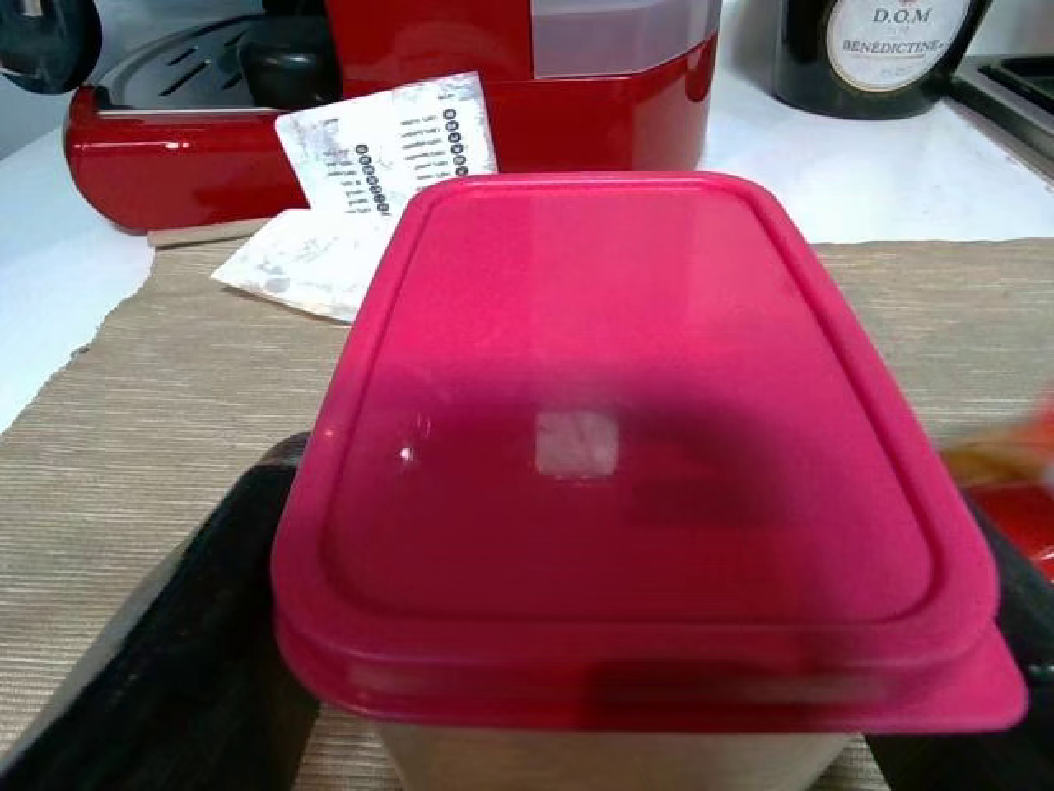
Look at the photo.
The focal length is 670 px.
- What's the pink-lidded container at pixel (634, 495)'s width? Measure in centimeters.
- In reality, the pink-lidded container at pixel (634, 495) is 6.1 cm wide.
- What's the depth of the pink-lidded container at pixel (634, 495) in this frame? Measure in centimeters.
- From where the picture was taken, the pink-lidded container at pixel (634, 495) is about 6.3 cm away.
